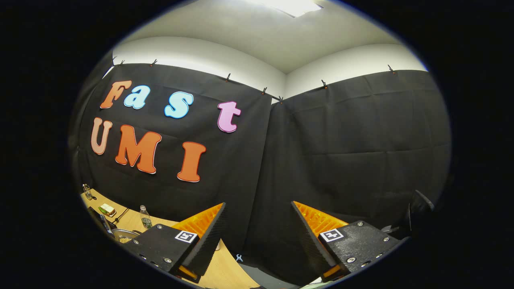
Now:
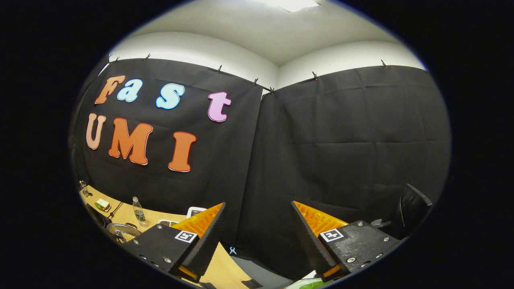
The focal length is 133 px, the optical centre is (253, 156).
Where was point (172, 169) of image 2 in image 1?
[181, 179]
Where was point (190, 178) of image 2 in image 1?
[199, 189]
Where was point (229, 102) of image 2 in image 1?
[239, 112]
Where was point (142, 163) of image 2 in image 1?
[151, 171]
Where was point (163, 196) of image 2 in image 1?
[171, 205]
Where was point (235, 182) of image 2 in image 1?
[244, 193]
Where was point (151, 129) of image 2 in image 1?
[159, 138]
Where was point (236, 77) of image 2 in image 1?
[245, 86]
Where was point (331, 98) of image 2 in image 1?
[341, 107]
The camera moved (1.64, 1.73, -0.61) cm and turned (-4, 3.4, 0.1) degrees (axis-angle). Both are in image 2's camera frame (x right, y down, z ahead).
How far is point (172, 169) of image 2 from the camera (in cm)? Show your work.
Same point in image 1: (181, 179)
Lens distortion: too large to triangulate
Depth by eye ~ 68.2 cm
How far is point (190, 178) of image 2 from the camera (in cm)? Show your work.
Same point in image 1: (199, 189)
Lens distortion: too large to triangulate
Depth by eye ~ 74.9 cm
